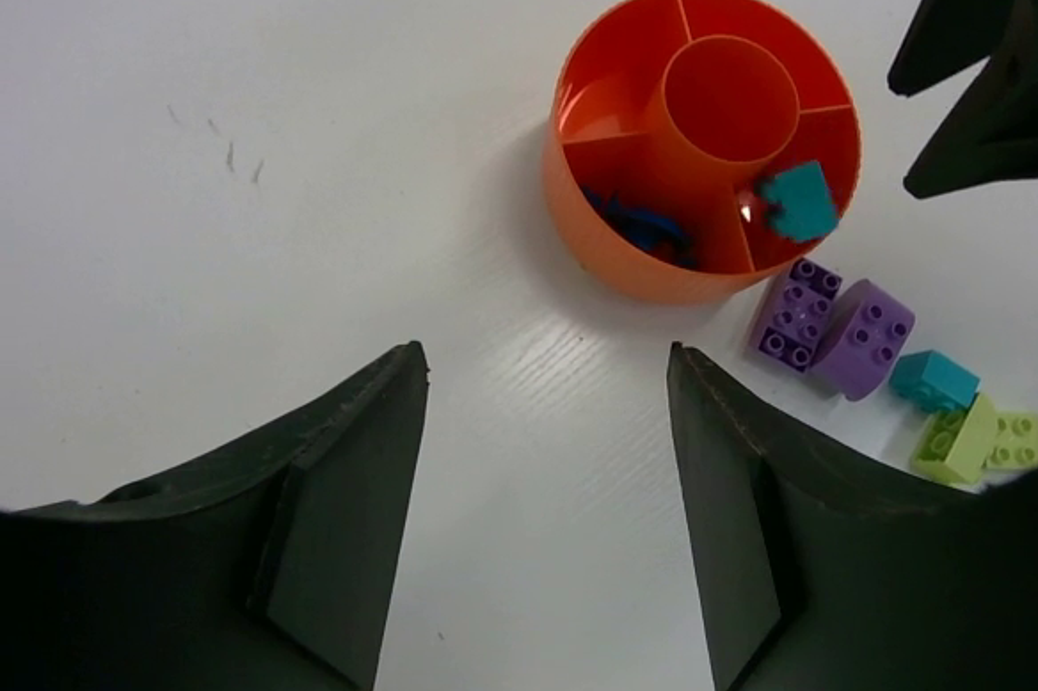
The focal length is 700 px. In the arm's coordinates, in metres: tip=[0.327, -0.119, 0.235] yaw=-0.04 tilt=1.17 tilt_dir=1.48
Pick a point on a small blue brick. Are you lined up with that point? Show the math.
Small blue brick: pixel (930, 381)
Where the gripper would land if it went straight down: (509, 438)
Gap right in the image: about 0.226 m
Gap up in the image: about 0.029 m
Image right, in the arm's axes = (cos(yaw), sin(yaw)) = (cos(-0.04), sin(-0.04)) = (0.999, -0.040)
Image up, in the arm's axes = (-sin(yaw), cos(yaw)) = (0.040, 0.999)
Move = gap right * image right + gap up * image up = 0.226 * (0.999, -0.040) + 0.029 * (0.040, 0.999) = (0.227, 0.020) m
Goal = tip + move = (0.327, -0.119) + (0.227, 0.020) = (0.554, -0.099) m
Length of the move = sqrt(0.227^2 + 0.020^2) = 0.228 m
Lined up (within 0.02 m)? 0.228 >= 0.02, so no
